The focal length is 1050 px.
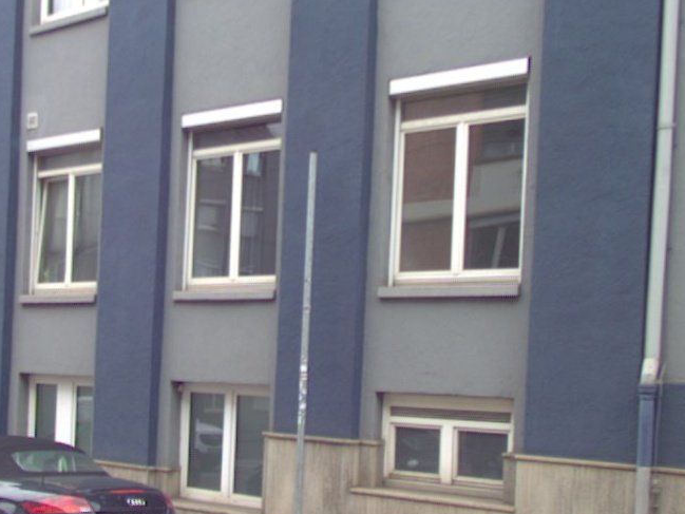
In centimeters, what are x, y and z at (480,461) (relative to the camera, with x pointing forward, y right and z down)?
(1094, 139, 204)

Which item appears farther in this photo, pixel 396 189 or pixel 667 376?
pixel 396 189

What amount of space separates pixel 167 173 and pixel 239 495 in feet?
13.2

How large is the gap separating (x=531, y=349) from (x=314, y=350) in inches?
94.1

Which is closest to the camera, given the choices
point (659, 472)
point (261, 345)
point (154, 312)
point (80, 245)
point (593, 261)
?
point (659, 472)

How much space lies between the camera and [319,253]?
11765mm

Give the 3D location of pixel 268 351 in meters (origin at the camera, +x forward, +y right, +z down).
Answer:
(12.25, -0.88, 1.07)

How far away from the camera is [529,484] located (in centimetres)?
1019

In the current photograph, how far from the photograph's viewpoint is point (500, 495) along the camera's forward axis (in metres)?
10.7

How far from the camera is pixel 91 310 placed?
45.5 feet

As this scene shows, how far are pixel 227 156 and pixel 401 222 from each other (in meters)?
2.69

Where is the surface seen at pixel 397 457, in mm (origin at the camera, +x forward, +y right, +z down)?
(11464, 575, 2109)

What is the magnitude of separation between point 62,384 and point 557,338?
725 centimetres

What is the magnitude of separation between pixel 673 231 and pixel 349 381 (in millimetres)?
3515

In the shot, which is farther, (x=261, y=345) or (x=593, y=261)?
(x=261, y=345)

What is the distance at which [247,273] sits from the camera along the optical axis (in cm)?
1307

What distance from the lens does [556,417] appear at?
1013cm

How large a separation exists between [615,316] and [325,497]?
356 centimetres

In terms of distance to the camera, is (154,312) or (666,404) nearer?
(666,404)

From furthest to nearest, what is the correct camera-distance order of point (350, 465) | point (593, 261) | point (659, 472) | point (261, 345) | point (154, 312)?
point (154, 312)
point (261, 345)
point (350, 465)
point (593, 261)
point (659, 472)

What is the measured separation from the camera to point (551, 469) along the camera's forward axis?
33.0ft

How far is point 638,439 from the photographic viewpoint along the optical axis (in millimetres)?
9765

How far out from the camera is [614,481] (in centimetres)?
977
